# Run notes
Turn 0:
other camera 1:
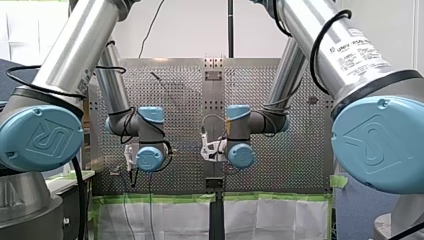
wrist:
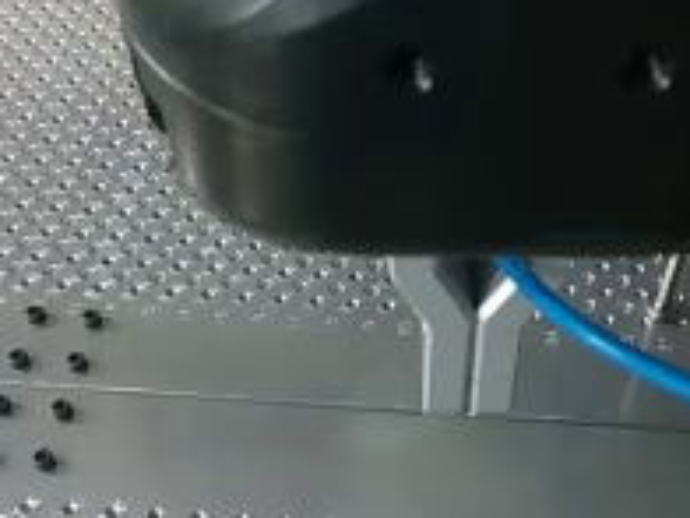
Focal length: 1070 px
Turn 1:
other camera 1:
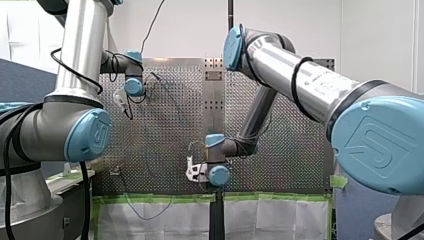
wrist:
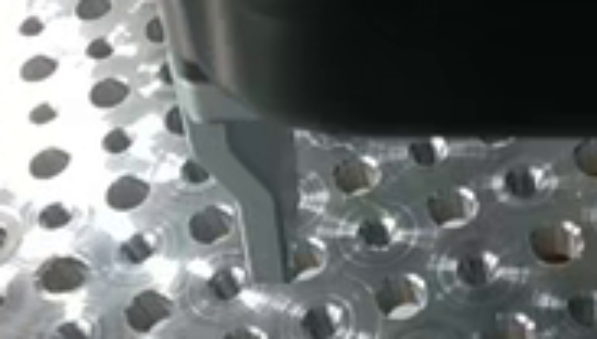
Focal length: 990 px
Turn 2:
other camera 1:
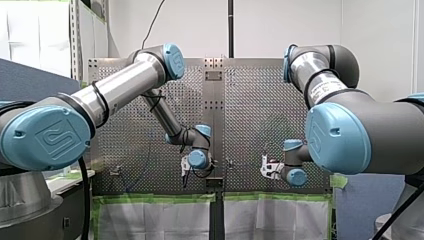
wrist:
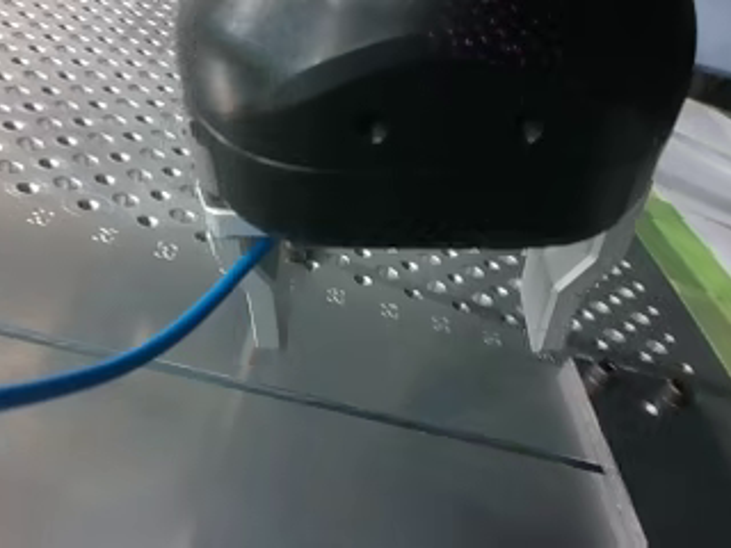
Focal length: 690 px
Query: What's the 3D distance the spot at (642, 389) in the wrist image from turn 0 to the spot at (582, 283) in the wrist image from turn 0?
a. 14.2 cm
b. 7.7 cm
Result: b. 7.7 cm
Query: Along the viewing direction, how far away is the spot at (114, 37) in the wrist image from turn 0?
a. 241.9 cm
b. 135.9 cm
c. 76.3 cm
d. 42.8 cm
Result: c. 76.3 cm
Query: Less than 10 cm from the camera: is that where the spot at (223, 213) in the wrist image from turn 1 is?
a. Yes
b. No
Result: b. No
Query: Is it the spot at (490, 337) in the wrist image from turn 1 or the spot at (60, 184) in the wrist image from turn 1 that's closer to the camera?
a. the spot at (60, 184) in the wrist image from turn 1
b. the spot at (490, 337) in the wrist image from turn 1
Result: b. the spot at (490, 337) in the wrist image from turn 1
